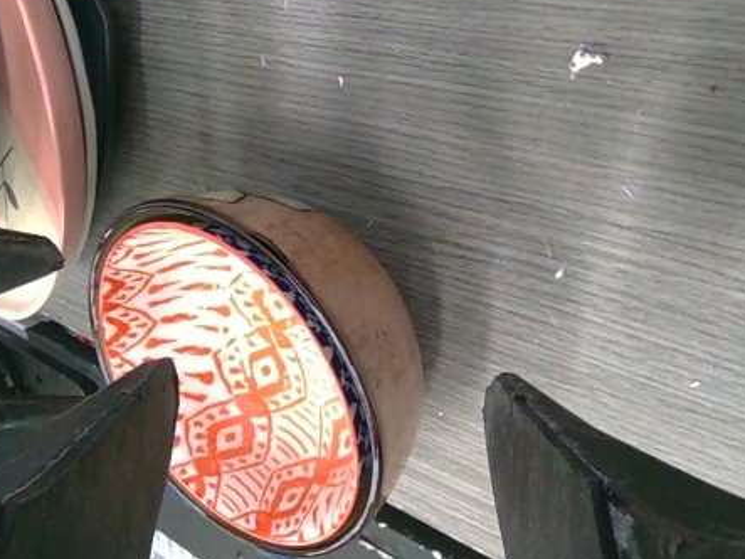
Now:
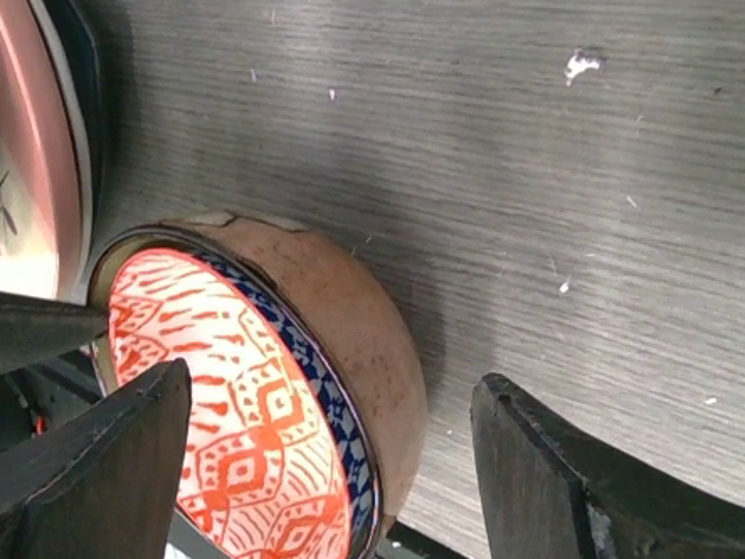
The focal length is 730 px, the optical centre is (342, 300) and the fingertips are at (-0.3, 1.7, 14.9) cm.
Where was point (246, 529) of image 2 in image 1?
[239, 492]
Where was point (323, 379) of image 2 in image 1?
[333, 347]
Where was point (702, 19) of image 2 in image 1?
[701, 20]
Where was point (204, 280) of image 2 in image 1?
[197, 252]
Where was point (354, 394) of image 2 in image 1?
[359, 365]
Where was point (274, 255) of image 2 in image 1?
[285, 230]
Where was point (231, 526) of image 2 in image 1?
[223, 490]
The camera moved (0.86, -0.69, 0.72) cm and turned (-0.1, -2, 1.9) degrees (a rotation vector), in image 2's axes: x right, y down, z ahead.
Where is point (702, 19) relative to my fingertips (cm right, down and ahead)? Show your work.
In image 1: (701, 20)
Lens distortion: small
Without the rotation = (701, 20) rotated by (0.1, 2, -1.9) degrees = (724, 1)
Disparity in x = 724 - 702 = 22 px
Pixels from centre = 724 - 342 = 382 px
Depth = (focal length · move right - pixels from centre · move ahead) / disparity = (730 · 0.86 - 382 · 0.72) / 22 = (627.8 - 275.04) / 22 = 352.76 / 22 = 16.0 cm
Right of the camera = (x - centre x) · depth / focal length = (702 - 342) · 16.0 / 730 = 7.9 cm
Down from the camera = (y - centre y) · depth / focal length = (19 - 300) · 16.0 / 730 = -6.2 cm
Offset = (right, down, depth) - fingertips = (7.9, -6.2, 16.0) - (-0.3, 1.7, 14.9) = (8.2, -7.9, 1.1) cm
Between the fingers? no
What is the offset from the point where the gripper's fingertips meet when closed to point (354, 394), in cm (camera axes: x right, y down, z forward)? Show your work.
In image 1: (359, 365)
Lens distortion: small
Without the rotation = (359, 365) rotated by (0.1, 2, -1.9) degrees = (387, 363)
Disparity in x = 387 - 354 = 33 px
Pixels from centre = 387 - 342 = 45 px
Depth = (focal length · move right - pixels from centre · move ahead) / disparity = (730 · 0.86 - 45 · 0.72) / 33 = (627.8 - 32.4) / 33 = 595.4 / 33 = 18.0 cm
Right of the camera = (x - centre x) · depth / focal length = (354 - 342) · 18.0 / 730 = 0.3 cm
Down from the camera = (y - centre y) · depth / focal length = (394 - 300) · 18.0 / 730 = 2.3 cm
Offset = (right, down, depth) - fingertips = (0.3, 2.3, 18.0) - (-0.3, 1.7, 14.9) = (0.6, 0.6, 3.1) cm
Between the fingers? no
